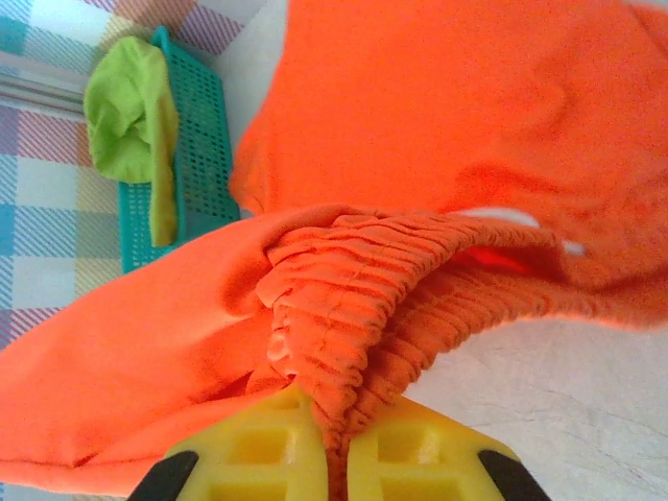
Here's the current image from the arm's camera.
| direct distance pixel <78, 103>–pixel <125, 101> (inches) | 6.7 |
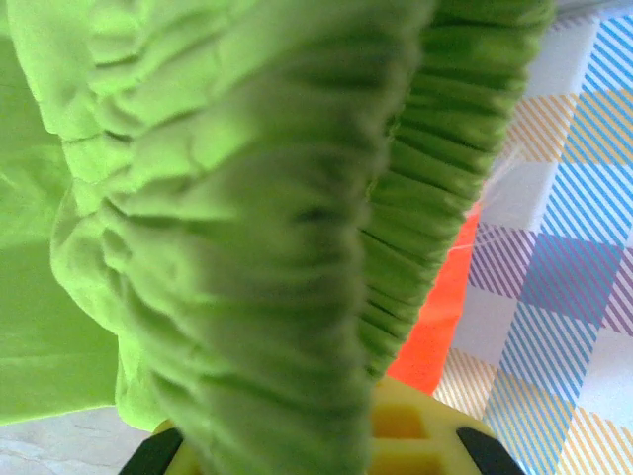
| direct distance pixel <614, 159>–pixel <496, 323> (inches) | 9.0 |
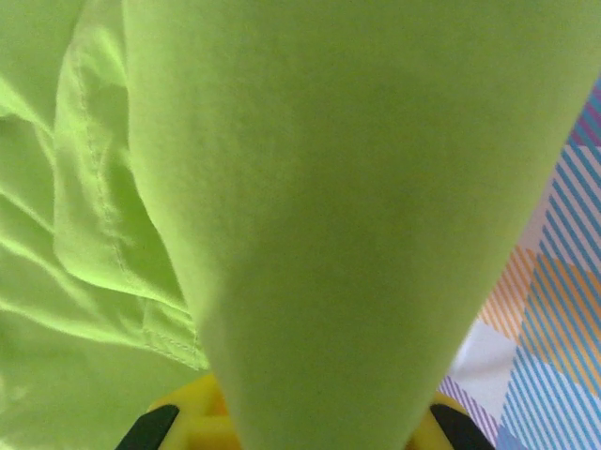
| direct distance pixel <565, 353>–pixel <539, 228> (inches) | 3.9 |
